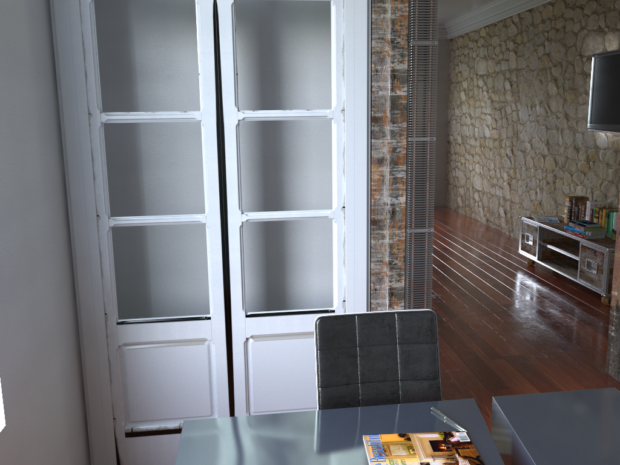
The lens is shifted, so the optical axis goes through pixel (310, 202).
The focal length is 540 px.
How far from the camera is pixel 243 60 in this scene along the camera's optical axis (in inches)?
99.7

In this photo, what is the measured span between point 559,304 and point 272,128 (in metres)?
3.18

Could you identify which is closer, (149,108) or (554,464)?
(554,464)

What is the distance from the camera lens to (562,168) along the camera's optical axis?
5.79m

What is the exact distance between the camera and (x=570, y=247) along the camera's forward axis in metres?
5.11

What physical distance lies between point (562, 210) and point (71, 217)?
519 centimetres

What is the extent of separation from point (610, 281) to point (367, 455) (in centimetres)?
361

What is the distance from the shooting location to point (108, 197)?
223cm

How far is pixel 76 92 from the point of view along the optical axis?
83.6 inches

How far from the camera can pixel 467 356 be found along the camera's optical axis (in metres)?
3.55

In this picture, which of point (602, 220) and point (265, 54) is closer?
point (265, 54)

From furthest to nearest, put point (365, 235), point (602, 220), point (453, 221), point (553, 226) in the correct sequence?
1. point (453, 221)
2. point (553, 226)
3. point (602, 220)
4. point (365, 235)

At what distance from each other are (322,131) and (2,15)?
1415mm

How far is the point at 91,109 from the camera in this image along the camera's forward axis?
2.15m

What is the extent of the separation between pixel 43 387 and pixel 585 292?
445 centimetres

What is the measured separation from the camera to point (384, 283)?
2.40m

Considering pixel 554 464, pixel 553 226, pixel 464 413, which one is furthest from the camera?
pixel 553 226

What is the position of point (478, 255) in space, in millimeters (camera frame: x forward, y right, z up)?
(6057, 1898, -595)

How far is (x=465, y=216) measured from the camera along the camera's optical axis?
27.3 feet

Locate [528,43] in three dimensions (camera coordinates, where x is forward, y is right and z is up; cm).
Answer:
(637, 260, 189)

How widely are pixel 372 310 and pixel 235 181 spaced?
0.84 metres

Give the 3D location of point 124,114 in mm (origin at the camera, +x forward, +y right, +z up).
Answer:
(2177, -754, 359)

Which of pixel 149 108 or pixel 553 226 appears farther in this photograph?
pixel 553 226
